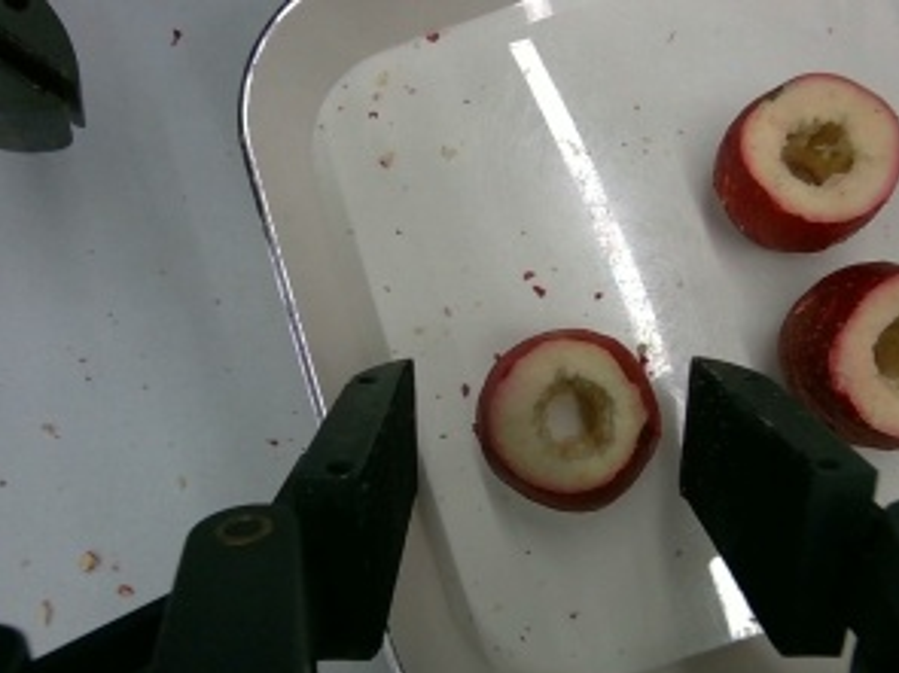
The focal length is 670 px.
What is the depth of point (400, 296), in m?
0.132
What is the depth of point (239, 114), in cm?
12.3
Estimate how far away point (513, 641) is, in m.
0.123
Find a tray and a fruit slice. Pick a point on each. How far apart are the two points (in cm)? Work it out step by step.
Tray: at (513, 144), depth: about 13.4 cm
Fruit slice: at (812, 144), depth: about 11.7 cm
Difference across the image: about 5.3 cm
Depth difference = 13.4 - 11.7 = 1.7 cm
Distance = sqrt(difference across the image^2 + depth difference^2) = sqrt(5.3^2 + 1.7^2) = 5.6 cm
